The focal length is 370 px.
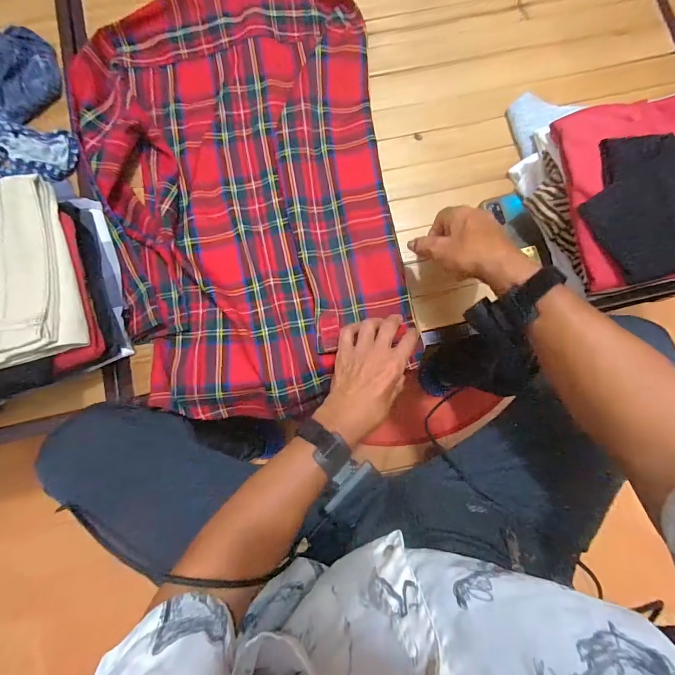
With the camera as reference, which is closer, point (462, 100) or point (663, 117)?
point (663, 117)

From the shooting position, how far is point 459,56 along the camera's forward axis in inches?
22.08

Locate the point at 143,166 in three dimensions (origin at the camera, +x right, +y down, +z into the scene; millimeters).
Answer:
(-286, -255, 543)

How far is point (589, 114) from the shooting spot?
0.42 metres

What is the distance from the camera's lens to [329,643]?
1.034 feet

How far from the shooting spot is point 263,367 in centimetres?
50.1

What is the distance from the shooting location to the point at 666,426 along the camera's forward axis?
27.2 cm

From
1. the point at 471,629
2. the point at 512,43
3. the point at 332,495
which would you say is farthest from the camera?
the point at 512,43

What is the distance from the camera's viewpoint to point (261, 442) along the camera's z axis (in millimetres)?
534

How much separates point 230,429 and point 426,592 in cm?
33.4

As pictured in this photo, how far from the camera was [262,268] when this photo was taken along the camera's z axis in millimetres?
515

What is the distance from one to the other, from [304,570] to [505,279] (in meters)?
0.36

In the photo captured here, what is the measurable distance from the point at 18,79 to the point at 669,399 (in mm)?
886

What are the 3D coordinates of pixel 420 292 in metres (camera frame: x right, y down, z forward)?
(0.123, -0.068, 0.531)

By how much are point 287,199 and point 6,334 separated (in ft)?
1.18

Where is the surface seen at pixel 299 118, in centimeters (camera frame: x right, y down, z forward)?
(-5.4, -31.8, 52.0)

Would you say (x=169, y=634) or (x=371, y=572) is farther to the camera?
(x=371, y=572)

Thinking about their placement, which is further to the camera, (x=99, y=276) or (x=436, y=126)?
(x=436, y=126)

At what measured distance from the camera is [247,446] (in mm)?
530

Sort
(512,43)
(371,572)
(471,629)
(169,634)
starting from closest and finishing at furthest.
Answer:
(471,629) → (169,634) → (371,572) → (512,43)

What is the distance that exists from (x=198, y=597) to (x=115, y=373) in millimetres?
324

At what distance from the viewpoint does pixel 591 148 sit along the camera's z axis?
40.6cm

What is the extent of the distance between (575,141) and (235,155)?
453 millimetres
